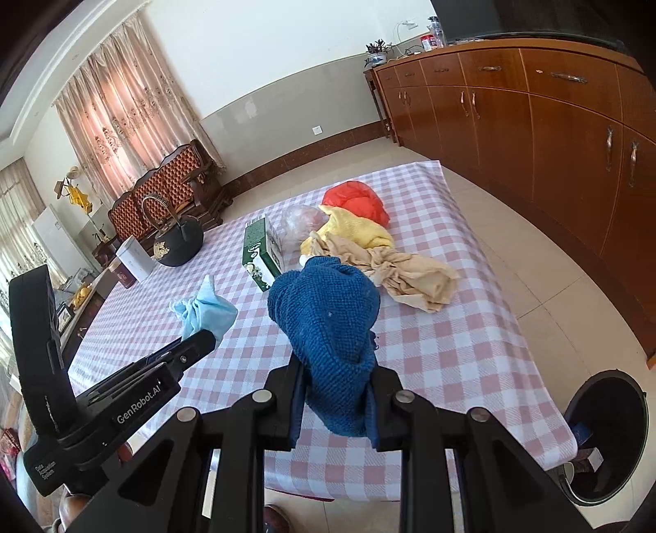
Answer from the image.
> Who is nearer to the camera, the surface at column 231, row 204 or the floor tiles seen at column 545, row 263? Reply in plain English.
It looks like the floor tiles seen at column 545, row 263 is nearer.
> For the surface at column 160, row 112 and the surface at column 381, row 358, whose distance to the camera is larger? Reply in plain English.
That's the surface at column 160, row 112.
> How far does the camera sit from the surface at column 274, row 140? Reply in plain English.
Its depth is about 225.6 cm.
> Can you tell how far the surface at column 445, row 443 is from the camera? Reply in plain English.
I'd estimate 6.2 cm.
